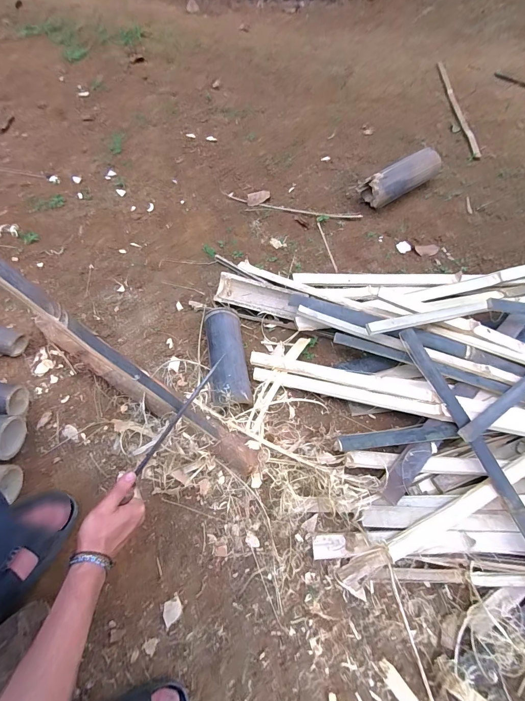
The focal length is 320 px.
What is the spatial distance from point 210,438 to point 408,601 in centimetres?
47.1

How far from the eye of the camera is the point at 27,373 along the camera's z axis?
0.706 metres

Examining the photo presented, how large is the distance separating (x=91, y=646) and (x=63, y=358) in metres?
0.537

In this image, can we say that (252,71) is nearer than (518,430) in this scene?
No

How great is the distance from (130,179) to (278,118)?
68.5 cm

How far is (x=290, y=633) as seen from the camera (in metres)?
0.568

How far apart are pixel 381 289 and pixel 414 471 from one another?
495mm

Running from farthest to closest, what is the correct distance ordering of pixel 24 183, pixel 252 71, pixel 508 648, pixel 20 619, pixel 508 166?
pixel 252 71, pixel 508 166, pixel 24 183, pixel 508 648, pixel 20 619

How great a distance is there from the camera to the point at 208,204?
1037 mm

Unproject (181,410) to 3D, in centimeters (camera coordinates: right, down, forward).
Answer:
(-12.4, 9.1, 48.7)

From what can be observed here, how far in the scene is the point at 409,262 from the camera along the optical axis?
103.6cm

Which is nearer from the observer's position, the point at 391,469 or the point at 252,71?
the point at 391,469

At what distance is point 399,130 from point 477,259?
0.684 meters

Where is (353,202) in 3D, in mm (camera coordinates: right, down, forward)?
(320, -522, 1116)

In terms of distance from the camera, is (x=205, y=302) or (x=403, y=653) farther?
(x=205, y=302)

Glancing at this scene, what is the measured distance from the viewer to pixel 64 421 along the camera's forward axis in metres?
0.669

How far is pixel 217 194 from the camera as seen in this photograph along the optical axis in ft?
3.477

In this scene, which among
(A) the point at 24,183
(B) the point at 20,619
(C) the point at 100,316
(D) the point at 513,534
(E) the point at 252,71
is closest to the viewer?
(B) the point at 20,619

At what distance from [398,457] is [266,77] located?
1656 mm

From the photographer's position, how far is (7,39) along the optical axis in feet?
4.489

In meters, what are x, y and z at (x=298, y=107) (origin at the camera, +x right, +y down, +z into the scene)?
(0.151, -1.038, 1.343)

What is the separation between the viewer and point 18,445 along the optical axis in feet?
1.980

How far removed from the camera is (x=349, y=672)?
0.549 metres
